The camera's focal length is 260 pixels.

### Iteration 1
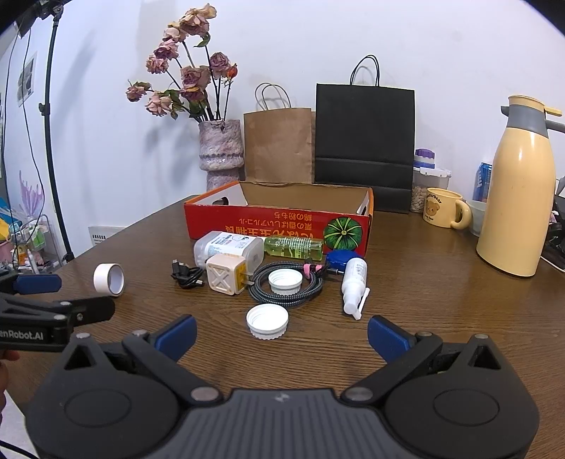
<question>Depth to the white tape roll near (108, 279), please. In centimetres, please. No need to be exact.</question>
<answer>29 cm</answer>

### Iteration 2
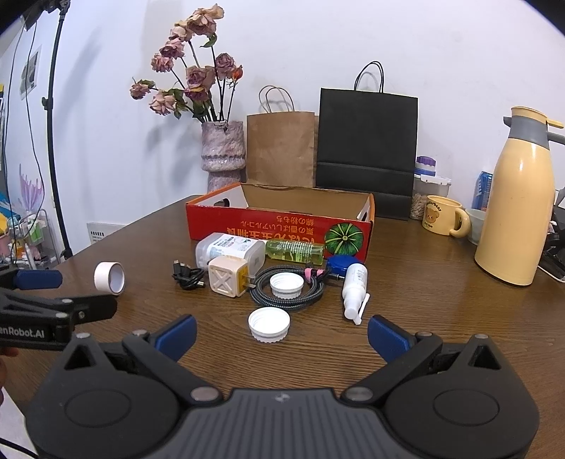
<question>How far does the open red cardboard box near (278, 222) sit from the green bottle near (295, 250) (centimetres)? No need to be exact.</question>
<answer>6 cm</answer>
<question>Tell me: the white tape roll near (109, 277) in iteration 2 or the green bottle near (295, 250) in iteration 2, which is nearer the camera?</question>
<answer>the white tape roll</answer>

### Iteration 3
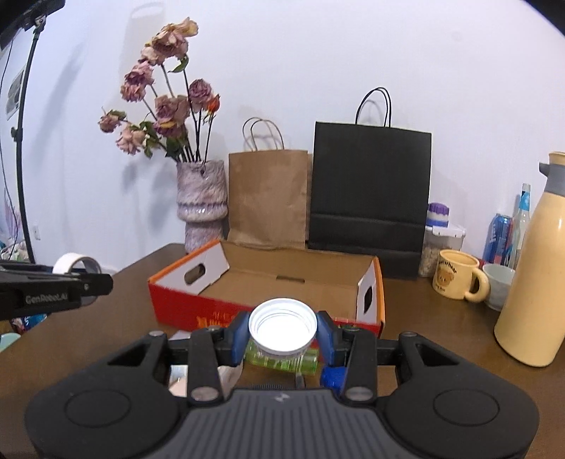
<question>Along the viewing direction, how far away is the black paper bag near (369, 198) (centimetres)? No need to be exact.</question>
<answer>52 cm</answer>
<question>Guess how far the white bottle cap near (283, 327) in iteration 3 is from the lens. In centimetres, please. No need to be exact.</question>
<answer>14 cm</answer>

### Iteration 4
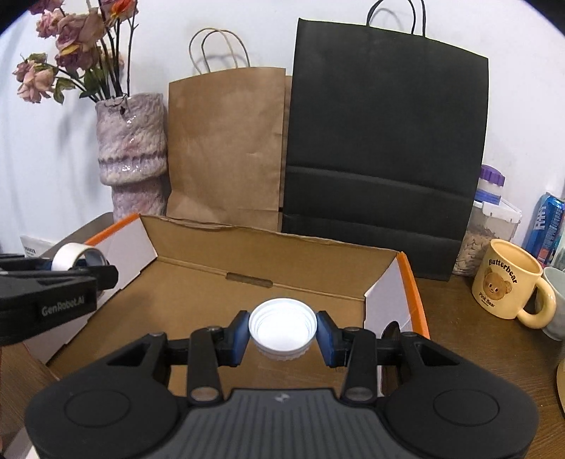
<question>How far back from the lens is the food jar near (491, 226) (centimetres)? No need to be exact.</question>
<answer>29 cm</answer>
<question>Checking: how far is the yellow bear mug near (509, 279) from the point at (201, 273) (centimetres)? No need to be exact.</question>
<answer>40 cm</answer>
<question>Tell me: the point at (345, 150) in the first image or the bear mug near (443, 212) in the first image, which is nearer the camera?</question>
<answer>the bear mug near (443, 212) in the first image</answer>
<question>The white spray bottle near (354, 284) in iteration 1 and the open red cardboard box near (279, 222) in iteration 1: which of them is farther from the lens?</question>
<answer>the open red cardboard box</answer>
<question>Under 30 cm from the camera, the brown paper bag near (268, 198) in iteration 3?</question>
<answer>no</answer>
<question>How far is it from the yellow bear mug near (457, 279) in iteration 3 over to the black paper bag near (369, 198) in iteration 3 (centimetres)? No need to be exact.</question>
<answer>25 cm</answer>
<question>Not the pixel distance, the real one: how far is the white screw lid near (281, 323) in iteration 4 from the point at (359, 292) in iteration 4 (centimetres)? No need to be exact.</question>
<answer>17 cm</answer>
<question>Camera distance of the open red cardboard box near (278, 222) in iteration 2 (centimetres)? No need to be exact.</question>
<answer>41 cm</answer>
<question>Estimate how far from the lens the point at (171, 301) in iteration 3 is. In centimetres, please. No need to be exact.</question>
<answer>35 cm</answer>
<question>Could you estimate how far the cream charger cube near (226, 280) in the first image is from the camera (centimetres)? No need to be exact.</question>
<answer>31 cm</answer>
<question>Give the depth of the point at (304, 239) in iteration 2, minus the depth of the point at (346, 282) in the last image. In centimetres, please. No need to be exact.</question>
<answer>13 cm</answer>
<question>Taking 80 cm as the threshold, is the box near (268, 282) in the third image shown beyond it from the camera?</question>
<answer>no</answer>
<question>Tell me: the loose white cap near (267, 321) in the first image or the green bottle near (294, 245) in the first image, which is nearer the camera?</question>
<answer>the loose white cap</answer>
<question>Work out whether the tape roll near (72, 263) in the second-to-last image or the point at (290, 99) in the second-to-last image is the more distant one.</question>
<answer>the point at (290, 99) in the second-to-last image</answer>
